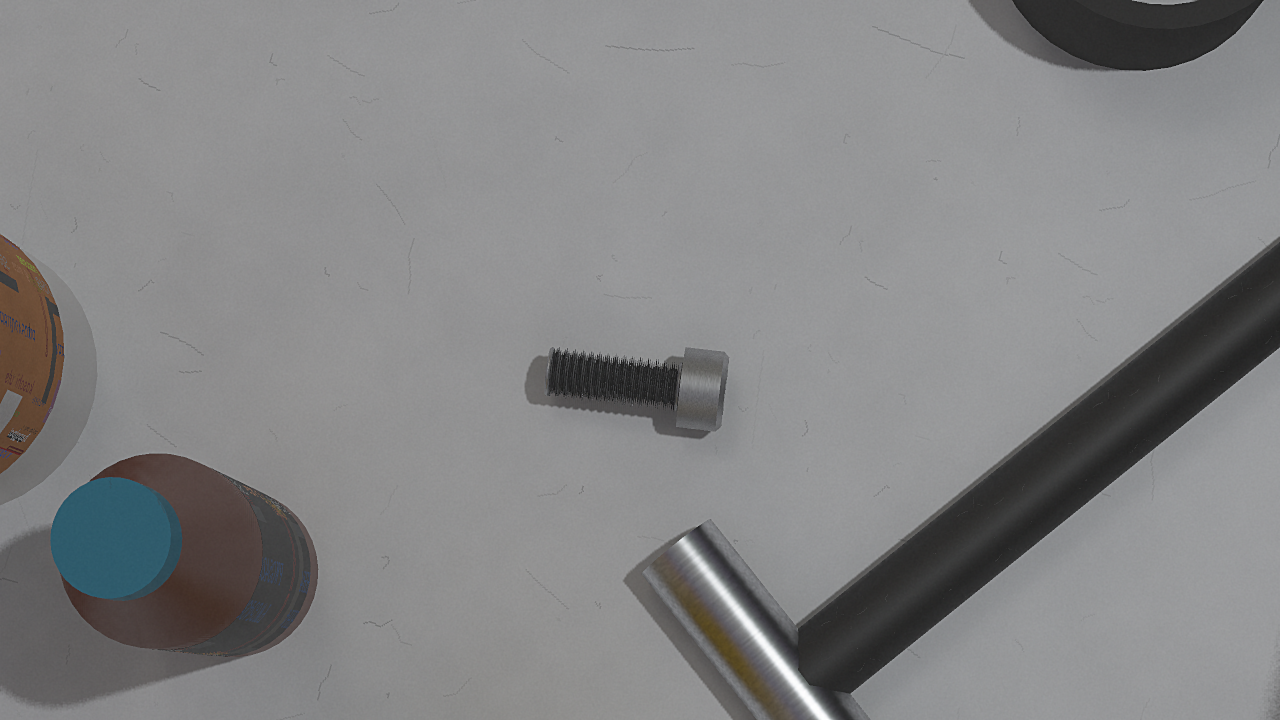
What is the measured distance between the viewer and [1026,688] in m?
0.745

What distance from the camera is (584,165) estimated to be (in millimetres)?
772

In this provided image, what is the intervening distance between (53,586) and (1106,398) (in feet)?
1.083

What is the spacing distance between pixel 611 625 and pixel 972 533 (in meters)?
0.115

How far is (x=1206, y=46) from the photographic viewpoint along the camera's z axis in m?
0.758

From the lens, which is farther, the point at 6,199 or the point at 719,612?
the point at 6,199

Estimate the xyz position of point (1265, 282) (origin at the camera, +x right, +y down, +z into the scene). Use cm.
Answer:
(19.0, -2.3, 73.7)

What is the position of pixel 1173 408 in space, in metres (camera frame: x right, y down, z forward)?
(0.161, 0.015, 0.732)

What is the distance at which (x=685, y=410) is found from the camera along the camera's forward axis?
73.8 cm

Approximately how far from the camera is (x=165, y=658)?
2.474ft

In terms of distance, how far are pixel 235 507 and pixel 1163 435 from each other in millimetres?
281

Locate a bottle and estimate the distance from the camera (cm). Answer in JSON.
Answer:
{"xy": [183, 559], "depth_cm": 61.9}

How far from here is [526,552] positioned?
755mm

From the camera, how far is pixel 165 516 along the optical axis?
600 millimetres

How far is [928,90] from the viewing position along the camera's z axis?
2.535ft

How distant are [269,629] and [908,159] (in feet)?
0.811

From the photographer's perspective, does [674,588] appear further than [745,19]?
No

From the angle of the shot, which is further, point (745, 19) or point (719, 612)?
point (745, 19)
